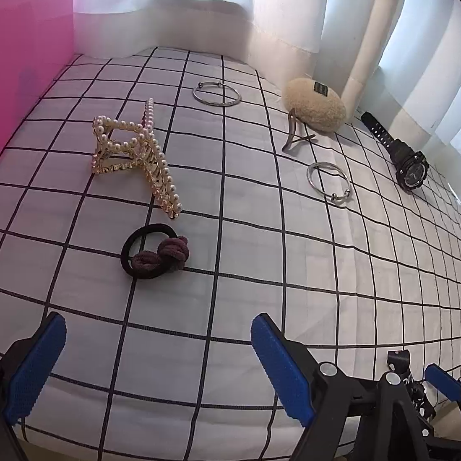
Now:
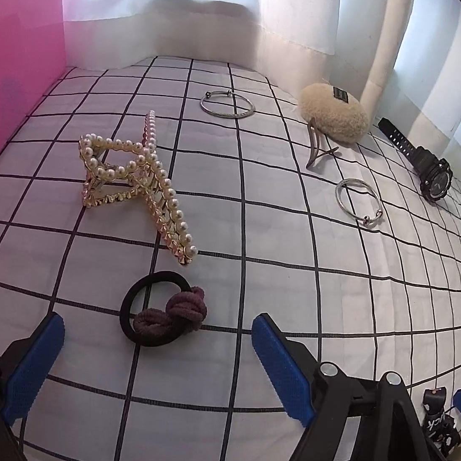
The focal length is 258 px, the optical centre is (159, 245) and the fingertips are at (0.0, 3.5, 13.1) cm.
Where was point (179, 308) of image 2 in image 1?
[167, 249]
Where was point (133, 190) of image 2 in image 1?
[133, 162]
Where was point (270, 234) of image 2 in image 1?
[244, 201]
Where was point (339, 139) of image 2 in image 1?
[317, 127]
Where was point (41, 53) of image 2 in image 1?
[54, 43]
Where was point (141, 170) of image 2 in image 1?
[141, 146]
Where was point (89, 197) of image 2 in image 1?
[97, 166]
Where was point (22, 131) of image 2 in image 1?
[35, 110]
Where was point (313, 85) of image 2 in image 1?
[297, 79]
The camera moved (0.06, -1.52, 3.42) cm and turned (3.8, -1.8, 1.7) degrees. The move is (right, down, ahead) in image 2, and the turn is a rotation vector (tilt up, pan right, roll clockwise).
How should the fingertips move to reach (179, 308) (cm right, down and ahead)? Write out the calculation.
Same point in image 1: (167, 249)
Lens distortion: small
With the camera's turn undone = (167, 249) rotated by (-3.8, 1.8, -1.7) degrees = (176, 266)
Parallax in y = 266 - 308 = -42 px
Pixels from centre = 266 - 245 = 21 px
Depth = (focal length * move down - pixels from centre * move ahead) / parallax = (258 * (-1.52) - 21 * 3.42) / (-42) = (-392.16 - 71.82) / (-42) = -463.98 / (-42) = 11.0 cm
Right of the camera = (x - centre x) * depth / focal length = (179 - 159) * 11.0 / 258 = 0.9 cm
Down from the camera = (y - centre y) * depth / focal length = (308 - 245) * 11.0 / 258 = 2.7 cm
Offset = (right, down, depth) - fingertips = (0.9, 2.7, 11.0) - (0.0, 3.5, 13.1) = (0.9, -0.8, -2.1) cm
Between the fingers? maybe
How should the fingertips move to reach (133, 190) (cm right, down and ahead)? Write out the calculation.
Same point in image 1: (133, 162)
Lens distortion: small
With the camera's turn undone = (133, 162) rotated by (-3.8, 1.8, -1.7) degrees = (139, 181)
Parallax in y = 181 - 190 = -9 px, too small to triangulate
Depth ~ 14.5 cm
Right of the camera = (x - centre x) * depth / focal length = (133 - 159) * 14.5 / 258 = -1.5 cm
Down from the camera = (y - centre y) * depth / focal length = (190 - 245) * 14.5 / 258 = -3.1 cm
Offset = (right, down, depth) - fingertips = (-1.5, -3.1, 14.5) - (0.0, 3.5, 13.1) = (-1.5, -6.6, 1.4) cm
Between the fingers? no
